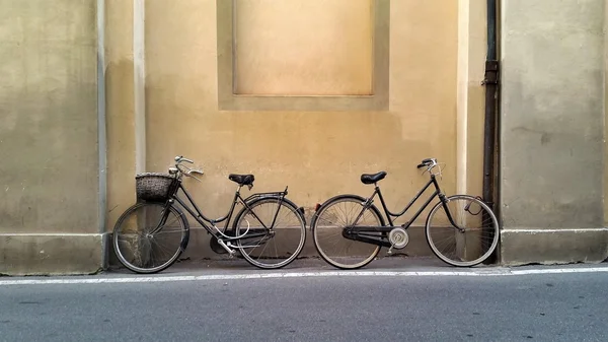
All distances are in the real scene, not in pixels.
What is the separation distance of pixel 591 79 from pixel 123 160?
5790mm

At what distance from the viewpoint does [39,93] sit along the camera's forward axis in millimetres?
5754

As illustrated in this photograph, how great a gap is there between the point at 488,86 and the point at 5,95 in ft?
18.8

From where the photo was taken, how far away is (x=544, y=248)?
607 centimetres

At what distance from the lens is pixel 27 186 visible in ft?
18.9

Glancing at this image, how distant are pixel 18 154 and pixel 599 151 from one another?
6.91m

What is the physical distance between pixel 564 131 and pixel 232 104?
163 inches

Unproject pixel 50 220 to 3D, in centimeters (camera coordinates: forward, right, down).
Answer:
(575, -291, 57)

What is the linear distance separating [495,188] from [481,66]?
152cm

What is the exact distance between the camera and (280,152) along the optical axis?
656 centimetres

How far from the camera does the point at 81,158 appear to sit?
228 inches

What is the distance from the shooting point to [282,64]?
6680 mm

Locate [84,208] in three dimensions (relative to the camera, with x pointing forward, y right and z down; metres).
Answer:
(5.78, -2.52, 0.43)

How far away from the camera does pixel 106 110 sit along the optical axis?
239 inches

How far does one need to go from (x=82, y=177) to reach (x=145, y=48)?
1848mm

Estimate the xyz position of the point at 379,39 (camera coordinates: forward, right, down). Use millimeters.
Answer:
(6543, 984, -1716)

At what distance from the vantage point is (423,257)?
6520 millimetres

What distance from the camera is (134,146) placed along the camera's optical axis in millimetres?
6109
